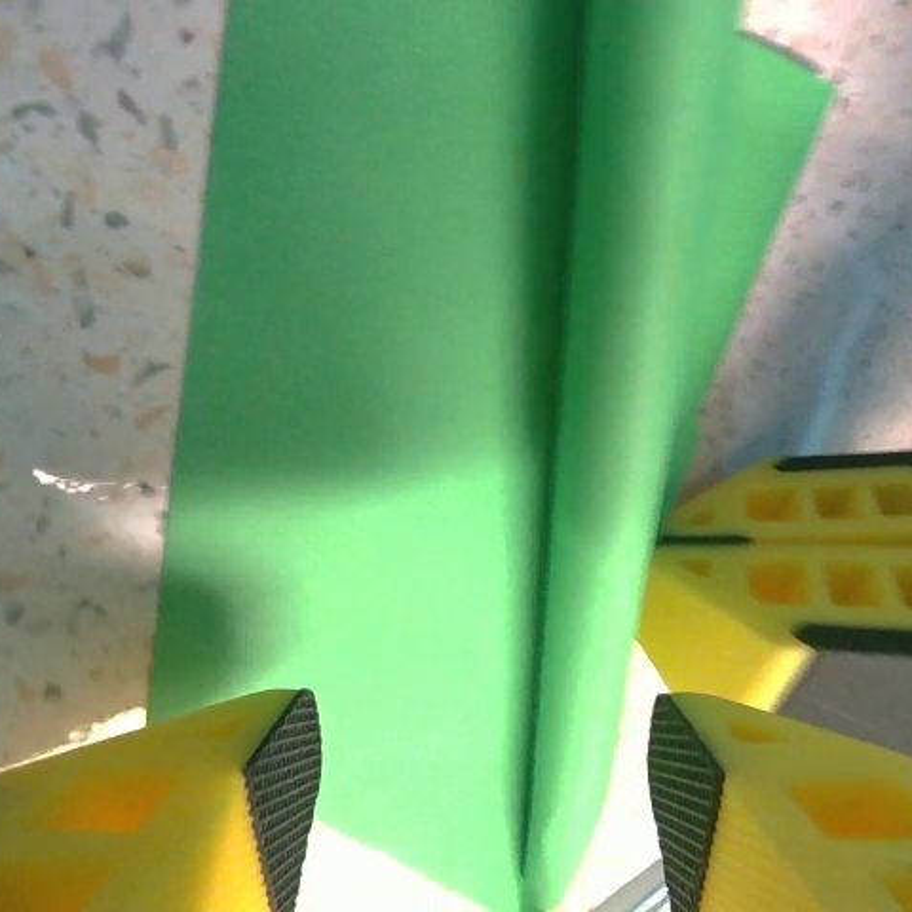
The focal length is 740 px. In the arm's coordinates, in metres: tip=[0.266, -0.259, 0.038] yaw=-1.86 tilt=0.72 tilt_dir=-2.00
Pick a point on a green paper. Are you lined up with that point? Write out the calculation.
Green paper: pixel (365, 542)
Going straight down, the gripper lands at: (370, 614)
Offset right in the image ~ 0.000 m
Offset up in the image ~ 0.014 m
Image right, in the arm's axes = (cos(yaw), sin(yaw)) = (cos(-1.86), sin(-1.86)) = (-0.285, -0.958)
Image up, in the arm's axes = (-sin(yaw), cos(yaw)) = (0.958, -0.285)
Move = offset right * image right + offset up * image up = 0.000 * (-0.285, -0.958) + 0.014 * (0.958, -0.285) = (0.013, -0.004) m
Goal = tip + move = (0.266, -0.259) + (0.013, -0.004) = (0.279, -0.263) m
Distance to move = sqrt(0.013**2 + (-0.004)**2) = 0.014 m
Lined up (within 0.02 m)? 0.014 < 0.02, so yes
